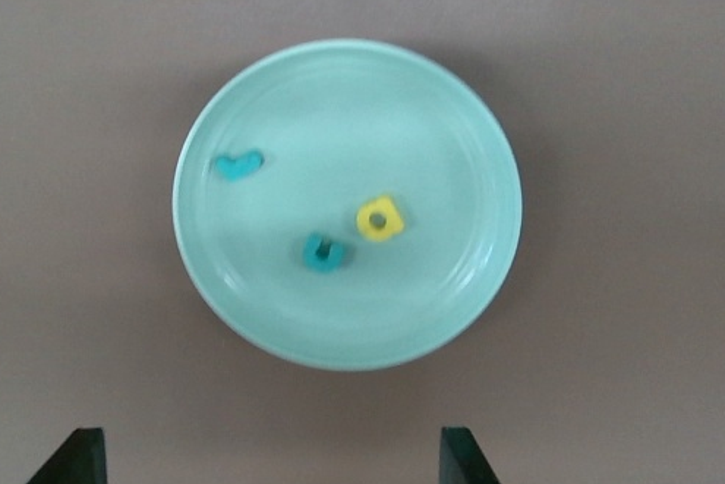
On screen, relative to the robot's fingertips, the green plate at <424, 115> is higher.
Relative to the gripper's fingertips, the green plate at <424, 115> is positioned 7.3 centimeters right, 10.9 centimeters up and 16.0 centimeters forward.
